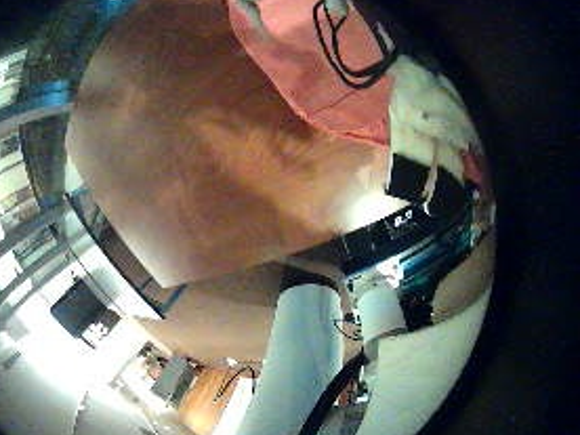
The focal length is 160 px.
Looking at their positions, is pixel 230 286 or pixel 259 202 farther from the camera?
pixel 230 286

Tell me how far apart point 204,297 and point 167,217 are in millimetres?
1770

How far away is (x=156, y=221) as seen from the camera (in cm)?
23.6

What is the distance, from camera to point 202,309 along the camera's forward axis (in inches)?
65.65

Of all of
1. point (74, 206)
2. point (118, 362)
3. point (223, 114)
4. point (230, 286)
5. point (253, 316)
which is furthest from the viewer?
point (118, 362)

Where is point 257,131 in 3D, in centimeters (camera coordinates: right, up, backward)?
(-3.2, 10.8, -18.5)

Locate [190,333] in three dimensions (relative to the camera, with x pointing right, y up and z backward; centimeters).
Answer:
(-170.2, -230.0, -212.8)

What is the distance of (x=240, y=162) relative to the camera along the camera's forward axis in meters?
0.20

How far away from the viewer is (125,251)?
1539 millimetres

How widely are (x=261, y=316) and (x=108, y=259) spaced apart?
1639 mm

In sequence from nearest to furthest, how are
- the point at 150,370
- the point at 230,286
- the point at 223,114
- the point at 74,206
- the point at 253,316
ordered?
the point at 223,114
the point at 74,206
the point at 230,286
the point at 253,316
the point at 150,370

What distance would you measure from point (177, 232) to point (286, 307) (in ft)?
3.35

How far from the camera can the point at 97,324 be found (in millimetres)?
1579

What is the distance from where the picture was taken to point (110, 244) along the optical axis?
1.38m

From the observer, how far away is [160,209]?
0.740ft

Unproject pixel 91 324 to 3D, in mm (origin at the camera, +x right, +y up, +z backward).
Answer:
(-4720, -2912, -1157)

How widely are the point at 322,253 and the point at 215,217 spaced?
100.5 cm

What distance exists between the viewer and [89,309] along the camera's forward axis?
1259 millimetres

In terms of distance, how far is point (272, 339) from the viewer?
0.89m

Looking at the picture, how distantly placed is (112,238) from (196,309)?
6.318 ft

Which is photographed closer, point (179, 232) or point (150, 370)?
point (179, 232)

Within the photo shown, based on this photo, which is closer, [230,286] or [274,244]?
[274,244]

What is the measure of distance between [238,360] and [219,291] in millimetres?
2483
